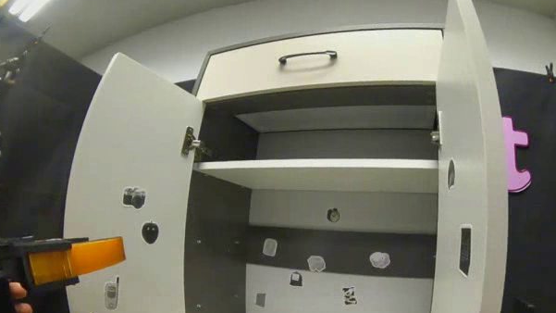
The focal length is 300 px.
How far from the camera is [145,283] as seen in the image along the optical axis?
46.7 centimetres

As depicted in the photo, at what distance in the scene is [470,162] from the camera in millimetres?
190

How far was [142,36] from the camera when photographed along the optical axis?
87.03 inches

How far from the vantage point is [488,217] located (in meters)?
0.134

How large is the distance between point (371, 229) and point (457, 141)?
48.8 centimetres

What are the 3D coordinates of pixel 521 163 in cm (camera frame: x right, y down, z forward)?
(73.7, -1.1, 68.7)

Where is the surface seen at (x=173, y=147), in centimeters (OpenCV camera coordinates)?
(-21.3, -2.7, 57.6)

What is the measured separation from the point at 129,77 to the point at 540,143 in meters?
1.135

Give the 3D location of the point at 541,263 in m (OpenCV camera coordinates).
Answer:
(0.729, 0.315, 0.528)

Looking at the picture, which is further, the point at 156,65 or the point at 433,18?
the point at 156,65

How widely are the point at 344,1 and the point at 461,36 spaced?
187.7cm

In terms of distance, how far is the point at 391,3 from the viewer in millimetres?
1620

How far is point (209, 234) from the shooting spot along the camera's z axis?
66.7cm

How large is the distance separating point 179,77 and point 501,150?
207.1cm

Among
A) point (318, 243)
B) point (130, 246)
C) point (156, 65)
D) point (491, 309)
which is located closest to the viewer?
point (491, 309)

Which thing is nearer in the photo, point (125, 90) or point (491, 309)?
point (491, 309)

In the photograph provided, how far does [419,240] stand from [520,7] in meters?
2.017

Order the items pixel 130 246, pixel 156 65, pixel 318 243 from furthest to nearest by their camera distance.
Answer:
pixel 156 65, pixel 318 243, pixel 130 246

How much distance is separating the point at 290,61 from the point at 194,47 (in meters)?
1.679

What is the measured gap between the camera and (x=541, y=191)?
2.028 ft

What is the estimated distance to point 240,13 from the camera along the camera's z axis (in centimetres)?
194.6

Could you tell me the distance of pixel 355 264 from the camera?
2.182 feet

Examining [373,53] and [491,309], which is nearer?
[491,309]
